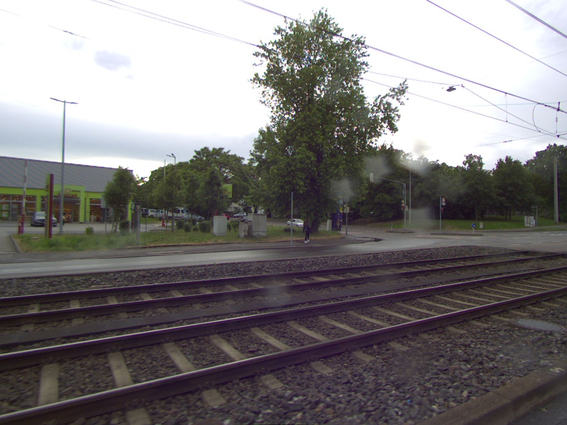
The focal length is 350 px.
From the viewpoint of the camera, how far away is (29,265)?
35.2ft

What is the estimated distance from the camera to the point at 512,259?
43.5 feet

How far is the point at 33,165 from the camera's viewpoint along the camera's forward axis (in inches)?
1723

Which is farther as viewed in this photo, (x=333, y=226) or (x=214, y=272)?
(x=333, y=226)

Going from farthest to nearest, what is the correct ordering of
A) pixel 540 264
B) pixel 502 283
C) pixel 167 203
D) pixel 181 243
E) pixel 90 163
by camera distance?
pixel 90 163
pixel 167 203
pixel 181 243
pixel 540 264
pixel 502 283

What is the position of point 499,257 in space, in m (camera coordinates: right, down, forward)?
(9.19, 1.83, 14.90)

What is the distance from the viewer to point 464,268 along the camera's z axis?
10615mm

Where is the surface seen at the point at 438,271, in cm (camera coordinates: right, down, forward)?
(456, 167, 1028)

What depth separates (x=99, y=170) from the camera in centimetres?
4867

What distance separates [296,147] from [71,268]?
19.6 metres

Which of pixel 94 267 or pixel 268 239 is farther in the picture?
pixel 268 239

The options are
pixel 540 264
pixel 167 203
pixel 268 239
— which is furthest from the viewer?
pixel 167 203

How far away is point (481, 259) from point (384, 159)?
4813 cm

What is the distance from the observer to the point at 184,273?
354 inches

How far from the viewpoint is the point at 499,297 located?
296 inches

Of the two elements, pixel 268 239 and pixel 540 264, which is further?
pixel 268 239

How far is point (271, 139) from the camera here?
80.1 feet

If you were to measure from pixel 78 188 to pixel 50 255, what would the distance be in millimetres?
35887

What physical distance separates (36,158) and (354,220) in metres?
49.9

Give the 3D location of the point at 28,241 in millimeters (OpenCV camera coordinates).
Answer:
(-12063, 1292, 16361)

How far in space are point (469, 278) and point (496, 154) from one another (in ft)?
201

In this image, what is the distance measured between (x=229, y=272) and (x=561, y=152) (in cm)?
7492

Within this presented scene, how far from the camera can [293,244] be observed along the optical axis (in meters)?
19.7
